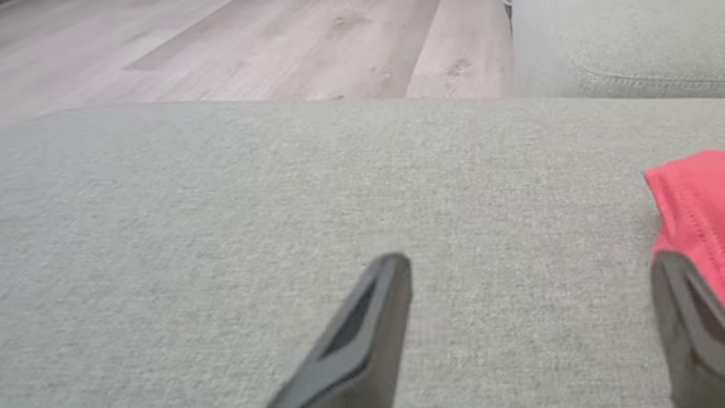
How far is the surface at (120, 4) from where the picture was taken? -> roughly 232.6 centimeters
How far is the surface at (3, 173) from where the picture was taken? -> roughly 39.4 centimeters
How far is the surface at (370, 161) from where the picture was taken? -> roughly 33.8 centimeters
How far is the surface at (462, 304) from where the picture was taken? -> roughly 22.7 centimeters
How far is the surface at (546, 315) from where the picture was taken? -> roughly 21.5 centimeters
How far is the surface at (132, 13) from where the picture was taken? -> roughly 222.9 centimeters
